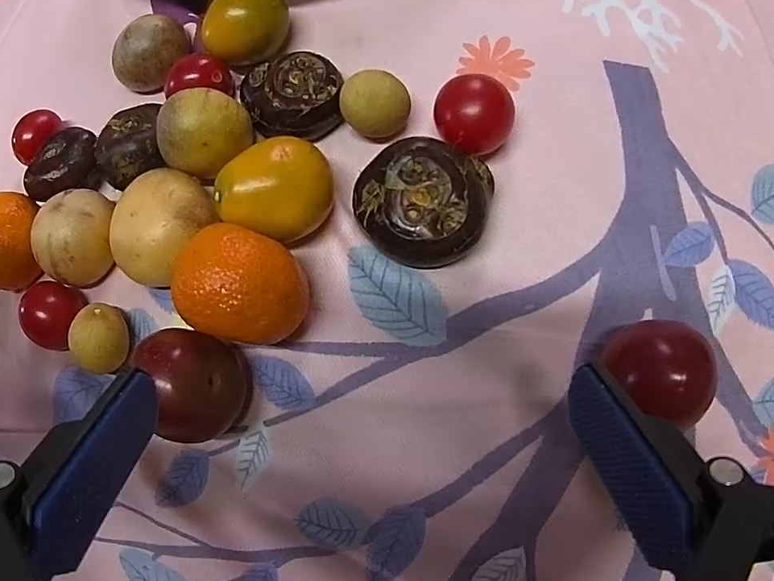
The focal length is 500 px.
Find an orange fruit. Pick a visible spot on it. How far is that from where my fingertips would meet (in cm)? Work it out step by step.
Where the fingertips would meet: at (369, 365), depth: about 12.9 cm
Orange fruit: at (239, 284), depth: about 14.5 cm
Ahead = object depth - fingertip depth = 14.5 - 12.9 = 1.6 cm
Right of the fingertips: about -3.9 cm
Down from the fingertips: about -2.0 cm
Straight-line distance = sqrt(ahead^2 + right^2 + down^2) = sqrt(1.6^2 + (-3.9)^2 + (-2.0)^2) = 4.7 cm
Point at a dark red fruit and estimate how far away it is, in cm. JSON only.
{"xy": [664, 364], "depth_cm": 11.9}
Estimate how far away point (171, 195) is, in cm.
17.0
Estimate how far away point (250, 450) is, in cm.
15.8
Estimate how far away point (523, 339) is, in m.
0.158
